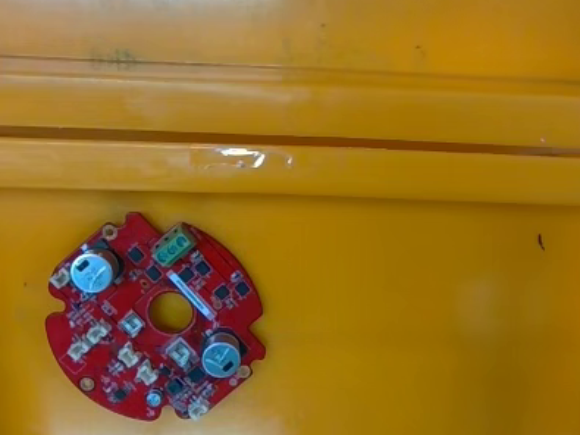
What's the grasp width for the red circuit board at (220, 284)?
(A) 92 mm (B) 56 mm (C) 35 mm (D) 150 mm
A
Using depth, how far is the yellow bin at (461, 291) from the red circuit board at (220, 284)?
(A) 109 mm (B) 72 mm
A
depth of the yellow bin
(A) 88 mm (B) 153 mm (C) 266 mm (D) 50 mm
C
